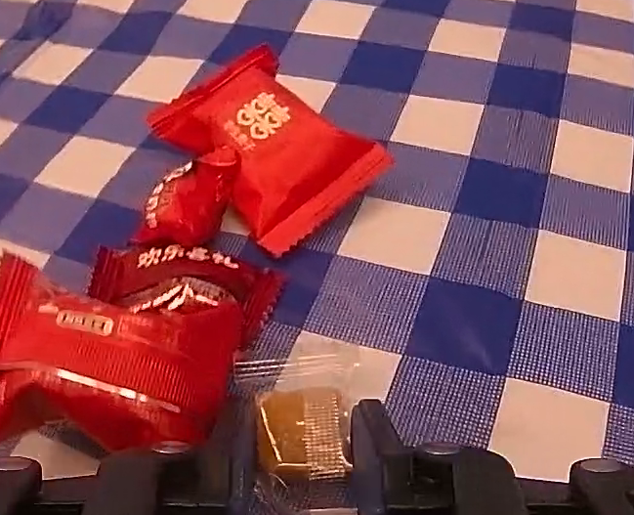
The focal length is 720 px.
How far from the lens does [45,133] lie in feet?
0.86

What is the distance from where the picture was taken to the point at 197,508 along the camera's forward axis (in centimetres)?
8.9

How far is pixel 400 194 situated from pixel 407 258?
2.7 cm

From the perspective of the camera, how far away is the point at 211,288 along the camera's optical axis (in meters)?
0.19

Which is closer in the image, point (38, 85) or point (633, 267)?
point (633, 267)

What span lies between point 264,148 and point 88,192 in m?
0.07

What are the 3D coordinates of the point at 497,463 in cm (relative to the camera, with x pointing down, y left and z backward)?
(2.7, -2.4, -9.2)

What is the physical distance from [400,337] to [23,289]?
9.8 cm

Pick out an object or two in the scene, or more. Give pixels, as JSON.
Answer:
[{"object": "clear-wrapped brown candy", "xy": [305, 431]}]

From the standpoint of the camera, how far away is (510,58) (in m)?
0.27

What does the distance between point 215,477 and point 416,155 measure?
0.17 metres

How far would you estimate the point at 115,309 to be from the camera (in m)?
0.17

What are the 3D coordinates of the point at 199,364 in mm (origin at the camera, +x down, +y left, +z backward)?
(25, 28, -170)

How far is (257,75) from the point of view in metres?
0.23

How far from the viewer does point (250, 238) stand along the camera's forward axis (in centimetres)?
21.9

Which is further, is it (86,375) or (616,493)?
(86,375)

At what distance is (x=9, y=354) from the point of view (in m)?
0.16
